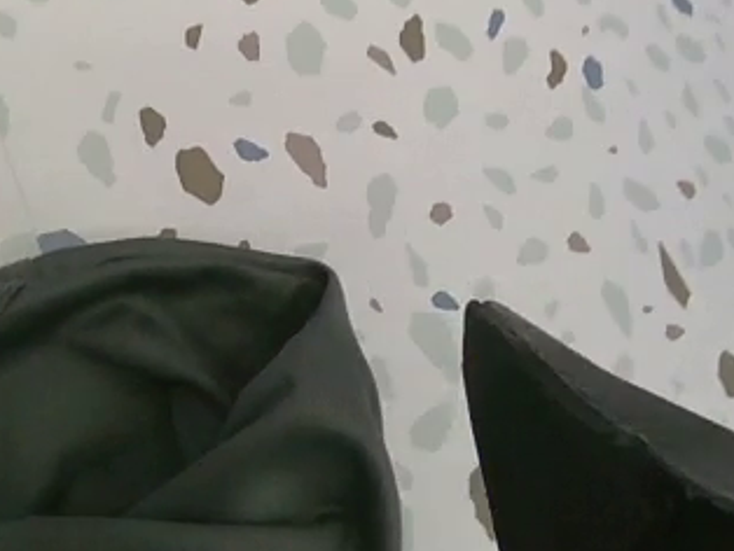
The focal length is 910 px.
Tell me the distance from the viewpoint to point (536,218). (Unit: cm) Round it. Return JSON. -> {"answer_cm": 35}
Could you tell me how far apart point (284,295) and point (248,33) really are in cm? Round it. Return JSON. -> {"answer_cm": 10}
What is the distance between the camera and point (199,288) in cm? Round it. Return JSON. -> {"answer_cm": 24}
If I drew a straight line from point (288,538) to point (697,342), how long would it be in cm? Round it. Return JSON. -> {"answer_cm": 22}
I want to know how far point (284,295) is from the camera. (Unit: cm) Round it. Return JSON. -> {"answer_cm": 25}
